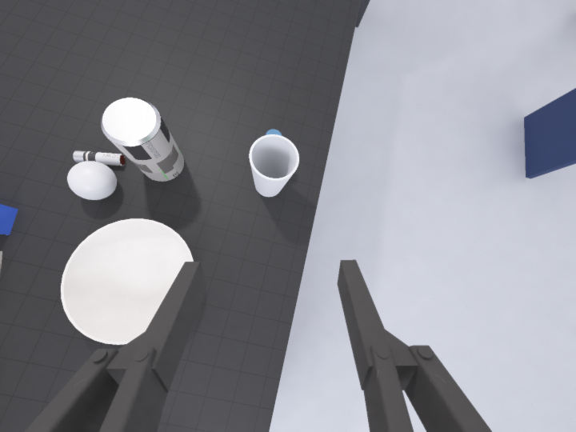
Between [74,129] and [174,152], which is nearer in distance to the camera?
[174,152]

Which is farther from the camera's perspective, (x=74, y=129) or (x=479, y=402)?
(x=479, y=402)

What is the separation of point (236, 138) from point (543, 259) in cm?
171.2

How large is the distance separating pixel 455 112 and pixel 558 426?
5.264ft

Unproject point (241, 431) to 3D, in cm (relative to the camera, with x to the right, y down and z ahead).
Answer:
(-6.5, 29.9, 33.7)

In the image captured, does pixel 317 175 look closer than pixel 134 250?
No

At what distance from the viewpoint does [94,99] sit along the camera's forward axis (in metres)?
0.41

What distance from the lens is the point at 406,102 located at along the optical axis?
54.45 inches

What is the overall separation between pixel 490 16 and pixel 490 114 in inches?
31.97

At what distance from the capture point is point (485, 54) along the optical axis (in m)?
1.58

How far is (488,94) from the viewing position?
4.919 feet

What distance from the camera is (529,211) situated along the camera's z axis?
1341 mm

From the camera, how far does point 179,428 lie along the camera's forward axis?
327 mm

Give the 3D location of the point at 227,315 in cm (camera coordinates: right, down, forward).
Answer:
(-9.1, 15.1, 36.8)

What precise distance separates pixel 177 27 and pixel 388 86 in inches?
49.92

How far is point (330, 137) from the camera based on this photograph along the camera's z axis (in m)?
0.47

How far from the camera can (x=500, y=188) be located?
4.419 ft

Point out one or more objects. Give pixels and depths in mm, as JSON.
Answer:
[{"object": "bowl", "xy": [121, 278], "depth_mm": 354}, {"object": "can", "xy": [142, 138], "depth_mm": 286}, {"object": "ball", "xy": [92, 180], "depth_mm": 333}, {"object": "battery", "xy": [99, 158], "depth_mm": 375}, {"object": "cup", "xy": [273, 163], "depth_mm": 400}]
